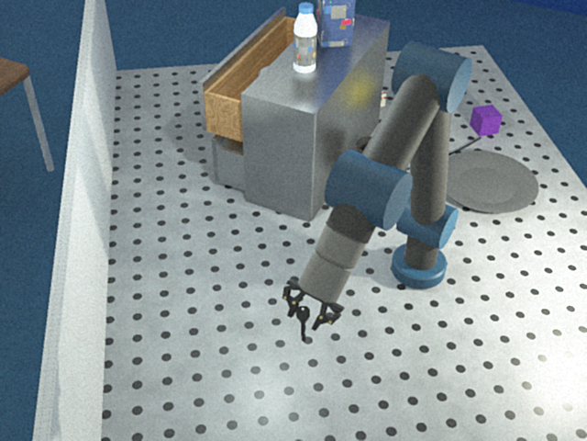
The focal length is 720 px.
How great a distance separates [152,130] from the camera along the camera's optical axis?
1923 millimetres

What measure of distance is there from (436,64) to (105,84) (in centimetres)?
103.6

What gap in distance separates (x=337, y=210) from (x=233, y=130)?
2.159 ft

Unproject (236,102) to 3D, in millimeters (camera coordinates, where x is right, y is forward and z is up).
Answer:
(-125, 1561, 257)

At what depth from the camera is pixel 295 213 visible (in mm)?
1660

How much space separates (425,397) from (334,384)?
16.7 centimetres

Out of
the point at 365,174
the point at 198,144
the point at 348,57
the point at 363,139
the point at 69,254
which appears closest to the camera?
the point at 365,174

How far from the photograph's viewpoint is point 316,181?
160.4 centimetres

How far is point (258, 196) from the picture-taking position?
66.14 inches

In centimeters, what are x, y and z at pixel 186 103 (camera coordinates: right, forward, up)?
(-30.1, 202.2, 33.0)

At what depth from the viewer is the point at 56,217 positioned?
2.684m

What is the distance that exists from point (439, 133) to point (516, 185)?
65.1 centimetres

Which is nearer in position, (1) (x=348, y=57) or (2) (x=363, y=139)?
(1) (x=348, y=57)

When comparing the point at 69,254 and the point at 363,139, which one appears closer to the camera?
the point at 69,254

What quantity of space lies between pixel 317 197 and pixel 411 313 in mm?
358

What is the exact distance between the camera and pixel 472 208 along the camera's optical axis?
5.497 feet

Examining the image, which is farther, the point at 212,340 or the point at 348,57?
the point at 348,57

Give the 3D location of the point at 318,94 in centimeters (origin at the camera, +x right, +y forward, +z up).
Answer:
(5.3, 151.5, 26.7)

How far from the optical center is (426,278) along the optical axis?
1486mm

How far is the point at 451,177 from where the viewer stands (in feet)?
5.817

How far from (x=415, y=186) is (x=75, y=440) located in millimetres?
720

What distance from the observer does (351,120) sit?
1.713 m

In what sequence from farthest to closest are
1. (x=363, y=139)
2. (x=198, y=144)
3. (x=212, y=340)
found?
(x=198, y=144) → (x=363, y=139) → (x=212, y=340)
